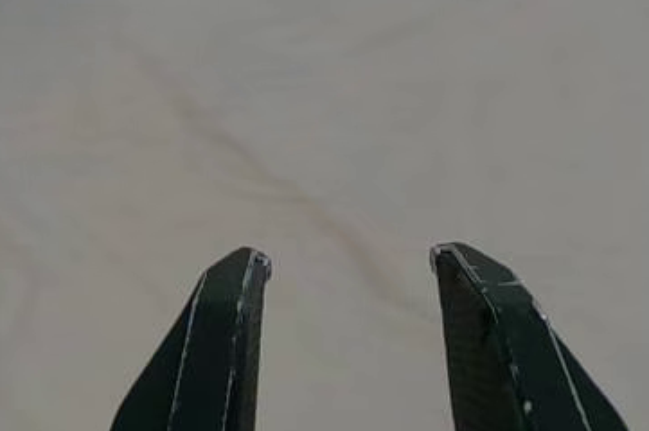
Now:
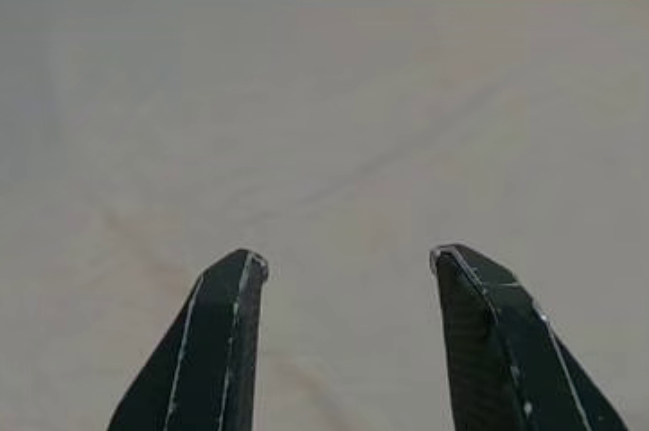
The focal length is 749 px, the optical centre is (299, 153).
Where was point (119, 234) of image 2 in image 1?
[147, 74]
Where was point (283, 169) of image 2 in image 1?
[320, 19]
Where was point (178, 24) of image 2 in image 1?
out of view
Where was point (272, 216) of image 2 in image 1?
[307, 66]
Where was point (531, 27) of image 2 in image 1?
out of view
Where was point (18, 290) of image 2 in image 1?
[43, 123]
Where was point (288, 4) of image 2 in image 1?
out of view
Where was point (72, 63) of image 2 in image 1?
out of view
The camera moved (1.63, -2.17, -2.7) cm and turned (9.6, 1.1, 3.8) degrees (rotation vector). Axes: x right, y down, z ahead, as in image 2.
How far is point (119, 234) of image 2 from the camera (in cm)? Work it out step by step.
In image 1: (147, 74)
Lens distortion: small
Without the rotation = (147, 74) rotated by (-9.6, -1.1, -3.8) degrees = (132, 210)
Parallax in y = 210 - 234 = -24 px
Pixels from centre = 210 - 153 = 57 px
Depth = (focal length * move down - pixels from centre * move ahead) / parallax = (749 * (-2.17) - 57 * (-2.7)) / (-24) = (-1625.33 - (-153.9)) / (-24) = -1471.43 / (-24) = 61.3 cm
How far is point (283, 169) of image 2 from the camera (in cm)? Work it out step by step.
In image 1: (320, 19)
Lens distortion: small
Without the rotation = (320, 19) rotated by (-9.6, -1.1, -3.8) degrees = (301, 145)
Parallax in y = 145 - 169 = -24 px
Pixels from centre = 145 - 153 = -8 px
Depth = (focal length * move down - pixels from centre * move ahead) / parallax = (749 * (-2.17) - (-8) * (-2.7)) / (-24) = (-1625.33 - 21.6) / (-24) = -1646.93 / (-24) = 68.6 cm
